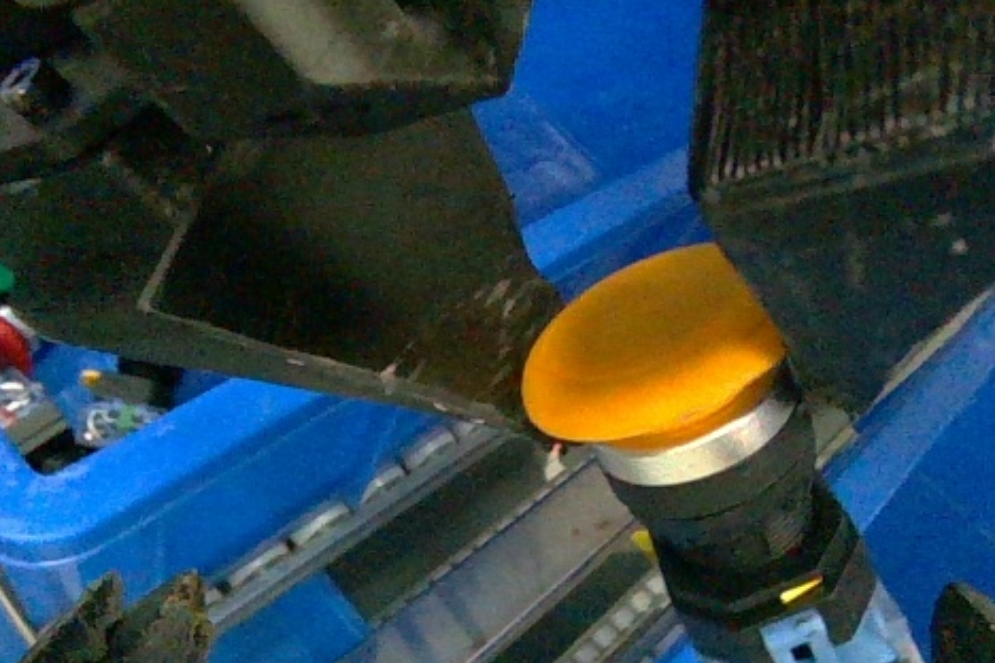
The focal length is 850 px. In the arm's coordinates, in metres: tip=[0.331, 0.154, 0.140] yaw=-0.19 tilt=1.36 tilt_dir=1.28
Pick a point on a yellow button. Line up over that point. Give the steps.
Yellow button: at (670, 349)
Spot straight below the gripper: (564, 604)
Offset right in the picture ≈ 0.010 m
Offset up in the picture ≈ 0.033 m
Picture right, in the arm's axes = (cos(yaw), sin(yaw)) = (cos(-0.19), sin(-0.19)) = (0.982, -0.189)
Picture up, in the arm's axes = (-sin(yaw), cos(yaw)) = (0.189, 0.982)
Move = offset right × picture right + offset up × picture up = 0.010 × (0.982, -0.189) + 0.033 × (0.189, 0.982) = (0.016, 0.031) m
Goal = tip + move = (0.331, 0.154) + (0.016, 0.031) = (0.347, 0.185) m
Length of the move = √(0.016² + 0.031²) = 0.035 m
Lined up before moving (within 0.02 m)? 0.035 ≥ 0.02, so no
